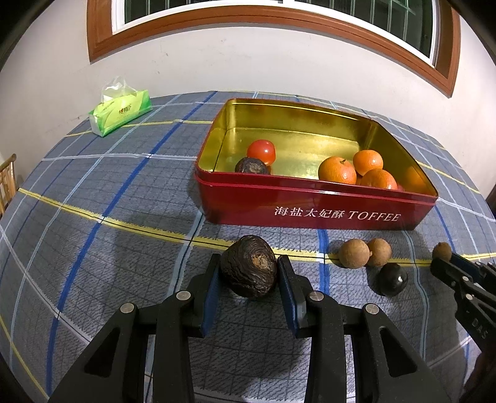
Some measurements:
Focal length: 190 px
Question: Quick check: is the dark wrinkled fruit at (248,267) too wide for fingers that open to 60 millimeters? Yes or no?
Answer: no

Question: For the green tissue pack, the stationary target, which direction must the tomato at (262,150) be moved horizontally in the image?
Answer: left

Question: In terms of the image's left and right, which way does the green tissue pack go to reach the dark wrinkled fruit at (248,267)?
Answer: right

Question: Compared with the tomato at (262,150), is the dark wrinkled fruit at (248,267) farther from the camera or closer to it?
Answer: closer

